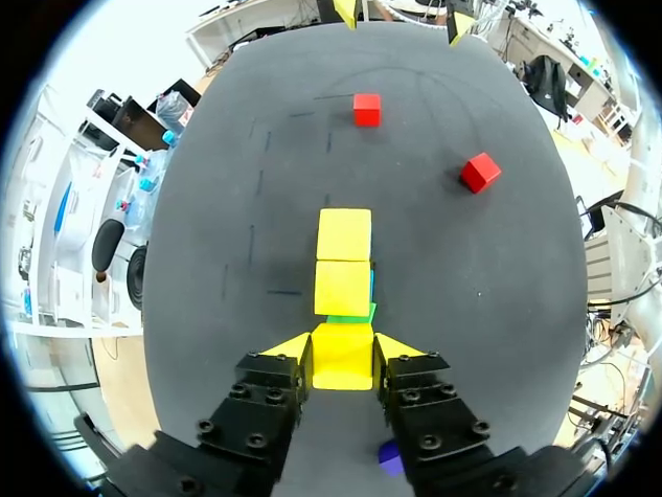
Work out how far pixel (325, 290) is from the camera's viewpoint.
Options: 0.028 metres | 0.058 metres | 0.252 metres | 0.121 metres
=> 0.121 metres
Looking at this photo, is pixel (222, 316) farther from the camera than the yellow cube at (342, 356)?
Options: Yes | No
=> Yes
is pixel (340, 86) nearer to camera compared to pixel (247, 289)
Options: No | Yes
=> No
How far away does pixel (360, 91) sit from the point where this was shot?
Options: 0.259 metres | 0.151 metres
=> 0.259 metres
If I drew a straight line from the yellow cube at (342, 356) to pixel (340, 86), how long would it be?
Options: 0.724 metres | 1.525 metres | 0.344 metres | 0.163 metres
=> 0.344 metres
Could you tell me how far apart pixel (247, 289) and pixel (209, 300) really are?
Options: 0.121 metres | 0.058 metres
=> 0.058 metres
Taking depth into account, what's the distance between pixel (222, 316) and pixel (325, 290)?
Options: 0.534 metres | 0.247 metres | 0.363 metres | 0.168 metres
=> 0.168 metres
